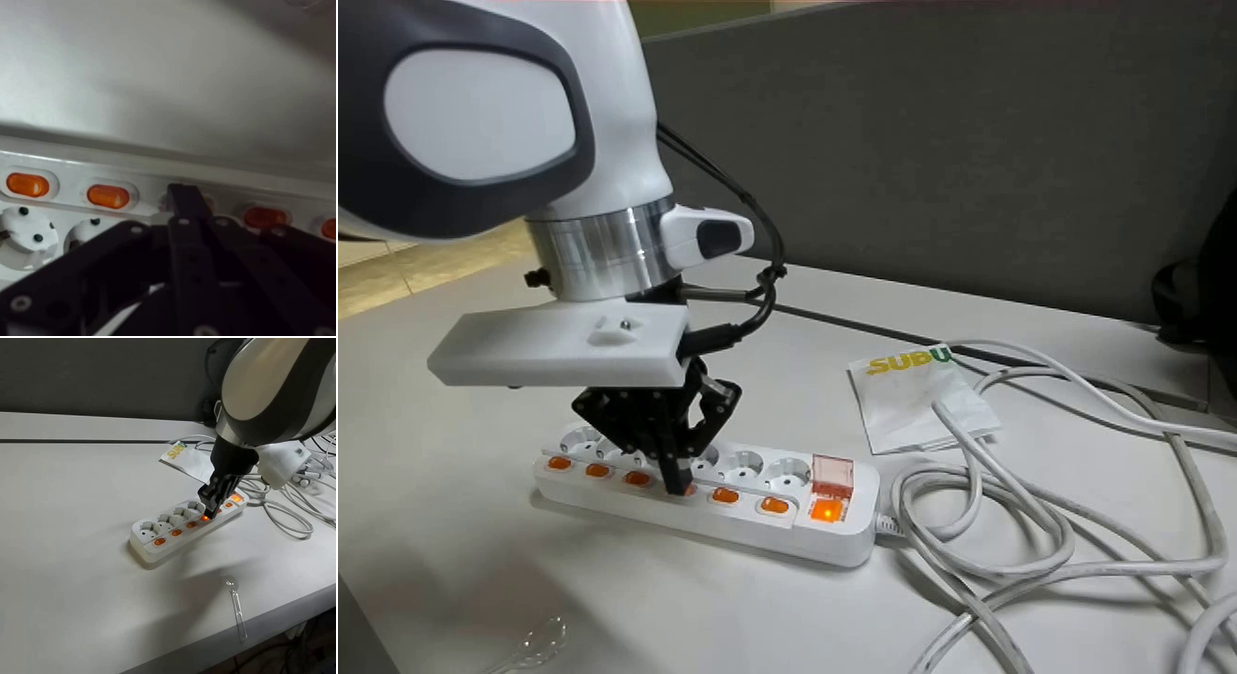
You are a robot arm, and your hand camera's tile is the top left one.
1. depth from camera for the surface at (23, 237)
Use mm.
195 mm.
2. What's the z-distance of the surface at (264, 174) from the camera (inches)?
I'd estimate 8.4 in.
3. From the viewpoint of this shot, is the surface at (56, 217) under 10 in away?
Yep.
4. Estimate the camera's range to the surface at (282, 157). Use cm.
The depth is 21.8 cm.
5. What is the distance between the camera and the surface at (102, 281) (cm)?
Looks like 10.1 cm.
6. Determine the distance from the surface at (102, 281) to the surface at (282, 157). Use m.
Just about 0.151 m.
